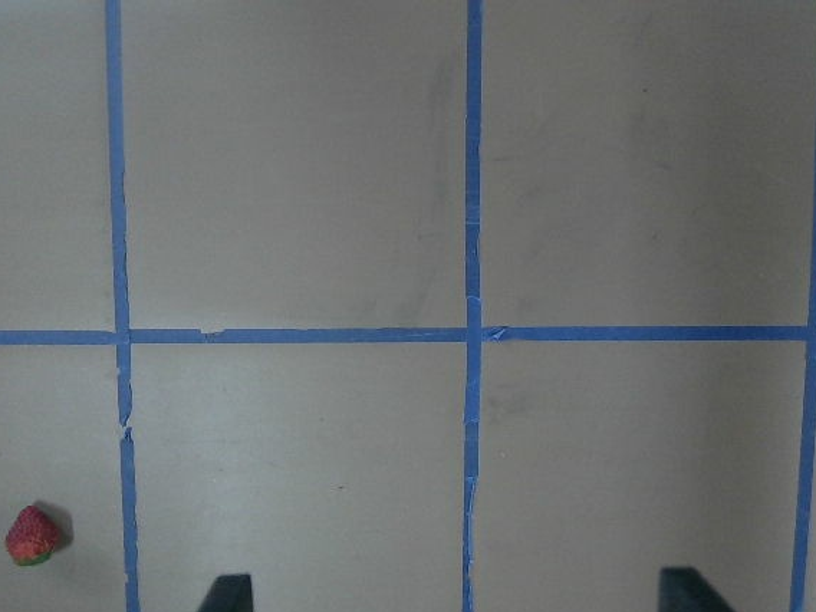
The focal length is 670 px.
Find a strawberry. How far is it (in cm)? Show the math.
Pixel: (33, 535)
Edges: (12, 527), (52, 551)
Apparent size = √((52 - 12)² + (551 - 527)²) = 47 px
True size ≈ 3.1 cm
Distance = focal length × true size / apparent size = 670 × 3.1 / 47 = 44.2 cm
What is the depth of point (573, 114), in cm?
44.6
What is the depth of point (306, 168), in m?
0.450
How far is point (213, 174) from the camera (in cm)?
45.1
